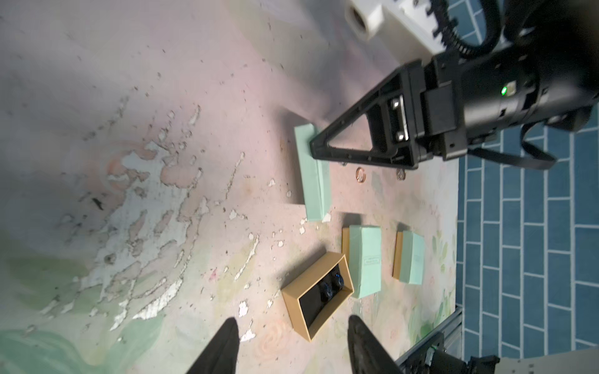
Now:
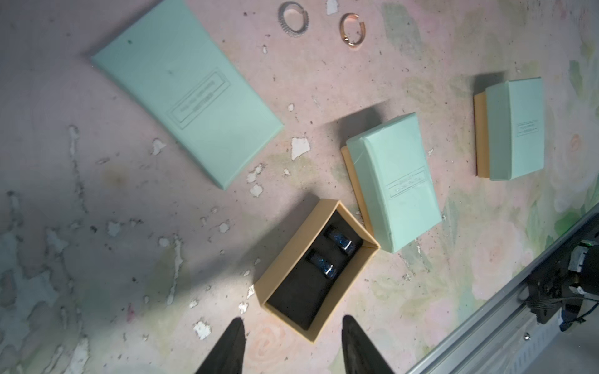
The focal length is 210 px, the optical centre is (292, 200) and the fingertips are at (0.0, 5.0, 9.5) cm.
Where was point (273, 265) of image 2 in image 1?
[296, 280]
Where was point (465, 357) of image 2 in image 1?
out of view
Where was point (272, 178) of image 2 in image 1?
[310, 227]
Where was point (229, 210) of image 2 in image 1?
[286, 234]
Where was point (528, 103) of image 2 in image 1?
[419, 246]
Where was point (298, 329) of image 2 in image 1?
[303, 327]
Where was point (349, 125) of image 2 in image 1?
[348, 218]
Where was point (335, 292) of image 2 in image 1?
[325, 313]
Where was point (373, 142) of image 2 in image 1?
[363, 232]
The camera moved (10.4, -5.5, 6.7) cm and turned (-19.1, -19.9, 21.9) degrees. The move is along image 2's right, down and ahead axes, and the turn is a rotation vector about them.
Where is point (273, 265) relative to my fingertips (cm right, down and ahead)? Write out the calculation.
Match in image 1: (296, 280)
Lens distortion: small
Corrected for the turn = (296, 280) rotated by (19.1, 19.9, -21.9) degrees = (386, 189)
Shift in x = 386 − 273 = 113 px
Pixels from centre = 386 − 292 = 94 px
Depth = (focal length × move right − pixels from centre × move ahead) ÷ shift = (210 × 10.4 − 94 × 6.7) ÷ 113 = (2184 − 629.8) ÷ 113 = 1554.2 ÷ 113 = 13.8 cm
Right of the camera ≈ -1.2 cm
Down from the camera ≈ 4.0 cm
From the fingertips = (right, down, depth) − fingertips = (-1.2, 4.0, 13.8) − (0.0, 5.0, 9.5) = (-1.2, -1.0, 4.3) cm
Between the fingers? no
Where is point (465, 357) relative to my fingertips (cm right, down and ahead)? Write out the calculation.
Match in image 1: out of view, so can't triangulate
Estimated depth ≈ 23.6 cm
Right of the camera ≈ 19.5 cm
Down from the camera ≈ 16.6 cm
From the fingertips = (right, down, depth) − fingertips = (19.5, 16.6, 23.6) − (0.0, 5.0, 9.5) = (19.5, 11.6, 14.1) cm
Between the fingers? no
